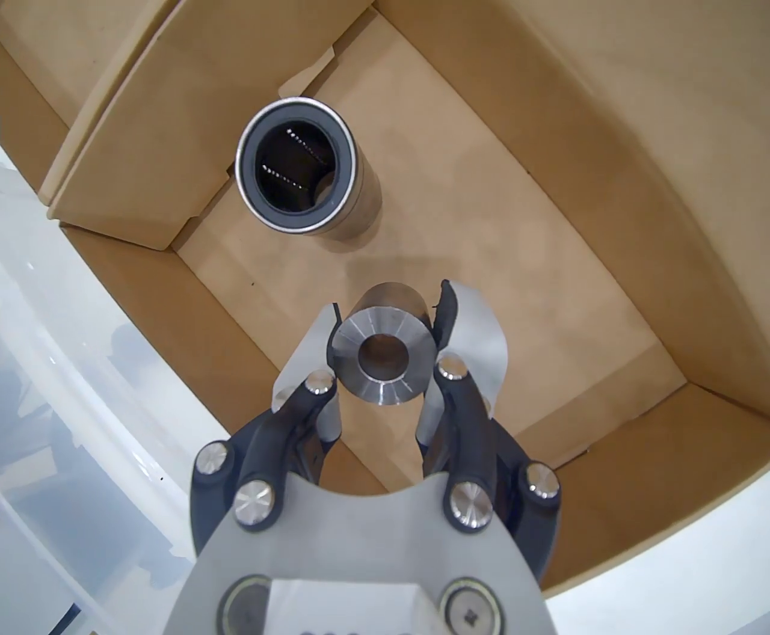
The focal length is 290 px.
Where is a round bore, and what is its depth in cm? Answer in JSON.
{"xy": [382, 359], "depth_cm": 10.3}
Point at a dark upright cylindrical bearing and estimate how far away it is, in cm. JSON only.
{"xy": [297, 166], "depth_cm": 13.2}
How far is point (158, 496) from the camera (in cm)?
26.2
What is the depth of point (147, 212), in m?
0.17
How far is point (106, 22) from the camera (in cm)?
18.1
